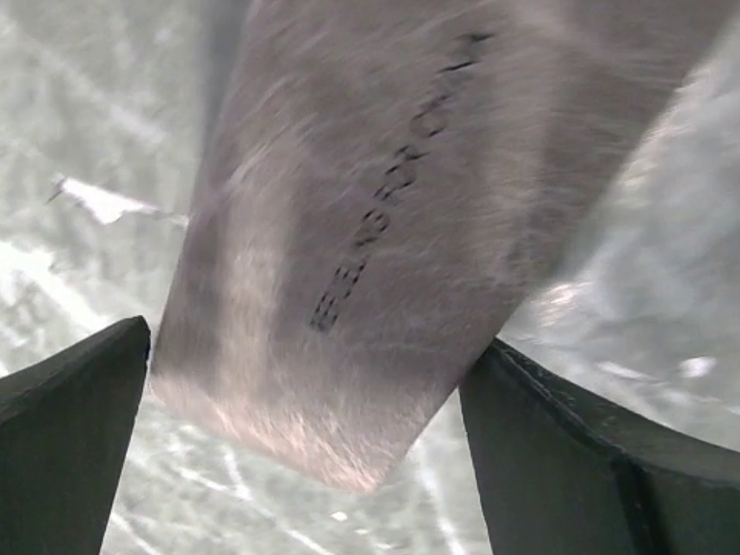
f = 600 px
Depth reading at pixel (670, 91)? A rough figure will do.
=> Pixel (670, 91) sits about 12 centimetres away.
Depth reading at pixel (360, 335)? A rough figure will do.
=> Pixel (360, 335) sits about 13 centimetres away.
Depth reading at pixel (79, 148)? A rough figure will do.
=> Pixel (79, 148) sits about 15 centimetres away.
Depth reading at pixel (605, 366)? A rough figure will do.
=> Pixel (605, 366) sits about 16 centimetres away.
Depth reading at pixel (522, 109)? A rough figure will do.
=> Pixel (522, 109) sits about 11 centimetres away.
